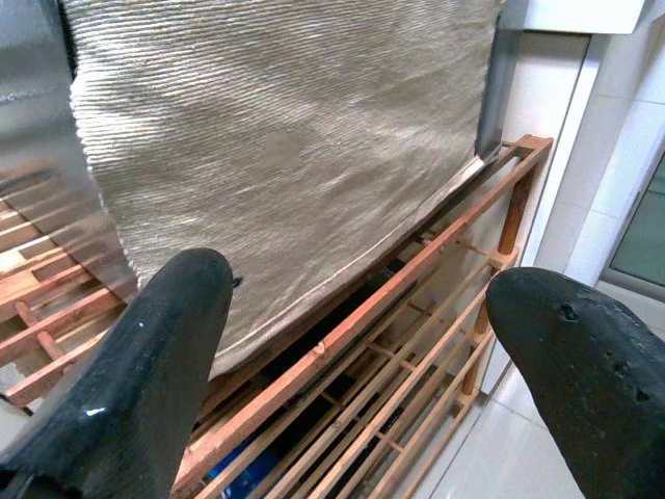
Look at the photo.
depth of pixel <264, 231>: 201 millimeters
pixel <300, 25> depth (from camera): 173 millimeters
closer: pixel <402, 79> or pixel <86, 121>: pixel <86, 121>
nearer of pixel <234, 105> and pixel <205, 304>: pixel <205, 304>
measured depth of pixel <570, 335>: 72 millimeters
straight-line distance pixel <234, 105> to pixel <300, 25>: 46 millimeters
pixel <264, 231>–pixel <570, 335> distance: 151 millimeters
